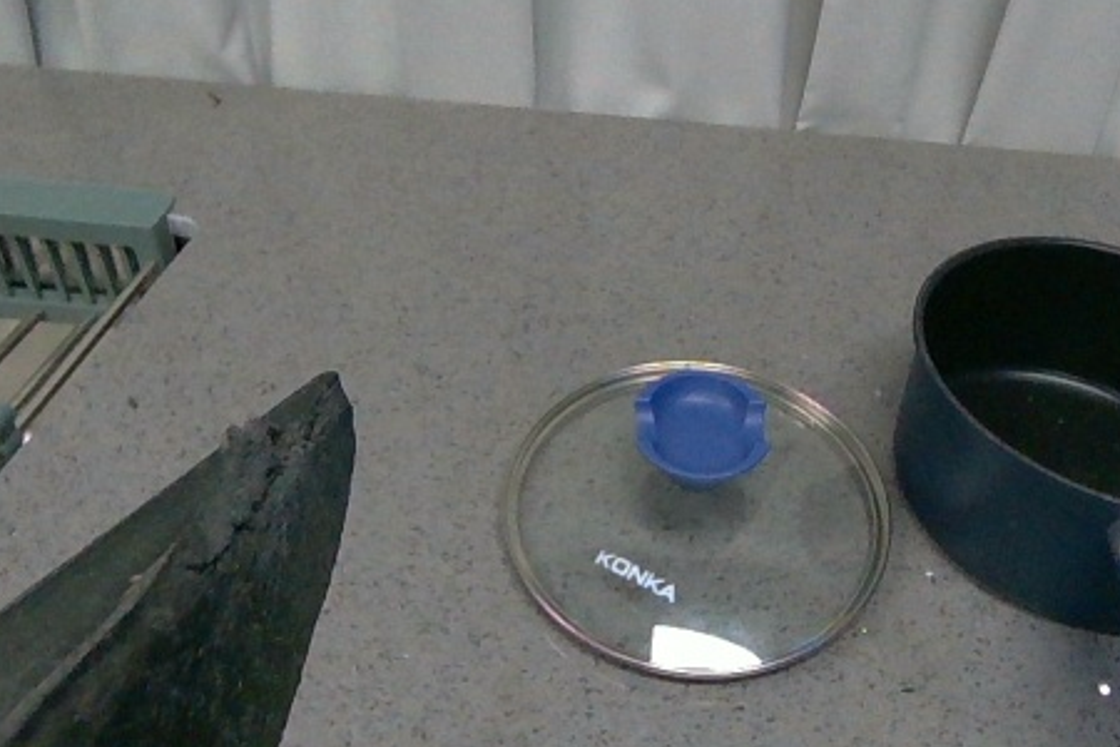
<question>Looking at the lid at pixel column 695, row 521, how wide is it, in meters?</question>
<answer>Approximately 0.168 meters</answer>
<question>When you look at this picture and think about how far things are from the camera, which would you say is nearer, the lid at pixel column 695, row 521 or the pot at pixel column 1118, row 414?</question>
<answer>The lid</answer>
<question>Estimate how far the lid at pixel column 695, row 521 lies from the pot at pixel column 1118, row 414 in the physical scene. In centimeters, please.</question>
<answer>Approximately 22.9 centimeters</answer>
